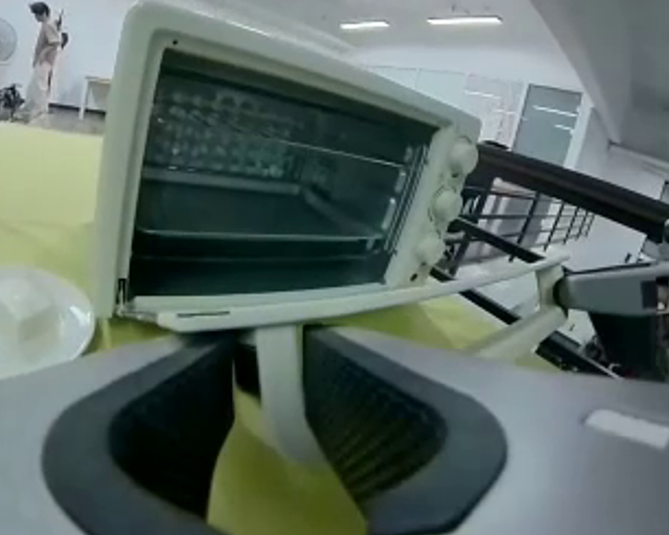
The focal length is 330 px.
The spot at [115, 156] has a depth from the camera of 184 mm.
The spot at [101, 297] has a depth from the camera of 238 mm.
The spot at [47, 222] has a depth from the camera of 341 mm.
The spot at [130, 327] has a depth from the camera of 279 mm.
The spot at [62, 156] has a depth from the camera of 543 mm.
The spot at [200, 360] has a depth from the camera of 87 mm.
